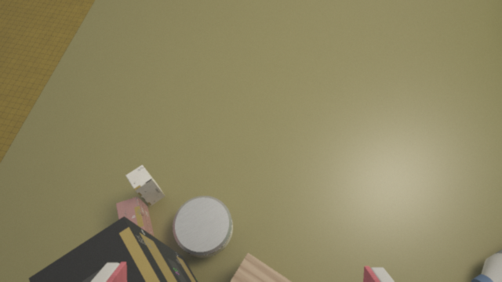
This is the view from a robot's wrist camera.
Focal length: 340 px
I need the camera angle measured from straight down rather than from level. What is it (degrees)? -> 26
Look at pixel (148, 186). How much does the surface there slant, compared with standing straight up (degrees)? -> 1
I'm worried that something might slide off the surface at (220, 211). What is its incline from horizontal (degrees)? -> 0
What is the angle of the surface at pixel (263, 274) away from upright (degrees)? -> 90
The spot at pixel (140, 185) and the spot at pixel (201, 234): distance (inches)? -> 4.3
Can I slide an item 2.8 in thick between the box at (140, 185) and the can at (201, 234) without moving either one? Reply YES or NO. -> NO
